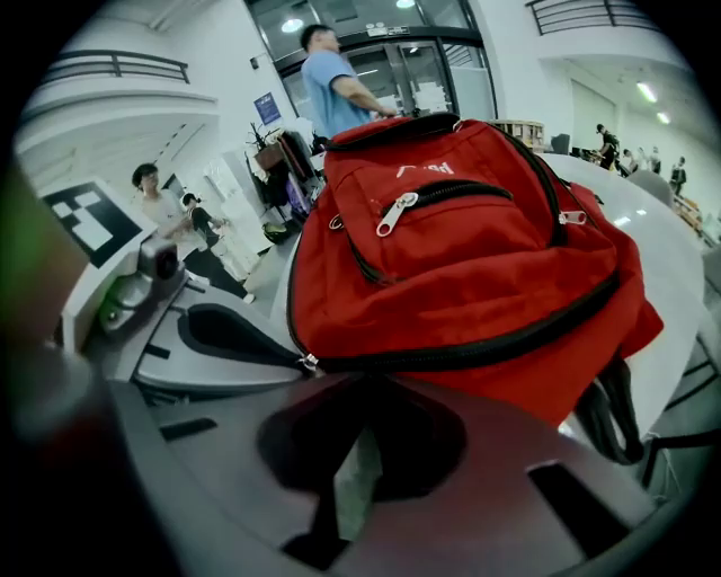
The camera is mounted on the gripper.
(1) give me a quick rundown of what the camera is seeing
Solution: A backpack is lying on a white round table right in front of the gripper. Behind it is a bright indoor space with white walls, glass doors and upper-level railings. Several people are standing or walking around in the background.
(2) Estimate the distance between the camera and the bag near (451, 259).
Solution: ~11.3 centimetres
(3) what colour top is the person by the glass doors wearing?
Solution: The person by the glass doors is wearing a blue top.
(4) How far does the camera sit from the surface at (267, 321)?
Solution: ~12.7 centimetres
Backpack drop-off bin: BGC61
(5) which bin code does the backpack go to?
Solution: The backpack goes to bin BGC61.
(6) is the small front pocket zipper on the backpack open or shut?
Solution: The small front pocket zipper looks shut.
